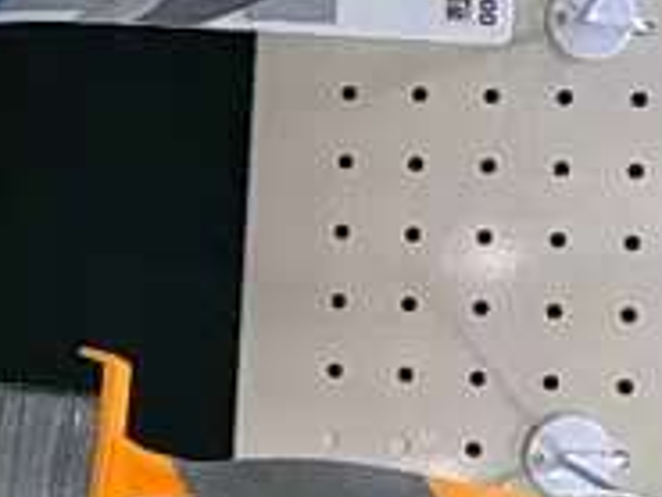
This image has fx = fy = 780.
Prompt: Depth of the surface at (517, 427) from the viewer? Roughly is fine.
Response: Around 35 centimeters.

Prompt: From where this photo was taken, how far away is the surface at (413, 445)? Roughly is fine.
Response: Around 34 centimeters.

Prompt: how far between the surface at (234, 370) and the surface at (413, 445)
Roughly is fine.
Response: Around 10 centimeters.

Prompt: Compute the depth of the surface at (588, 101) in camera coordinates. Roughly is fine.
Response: Around 36 centimeters.

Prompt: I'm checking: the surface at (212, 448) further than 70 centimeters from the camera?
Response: No.

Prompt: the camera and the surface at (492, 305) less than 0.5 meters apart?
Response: Yes.

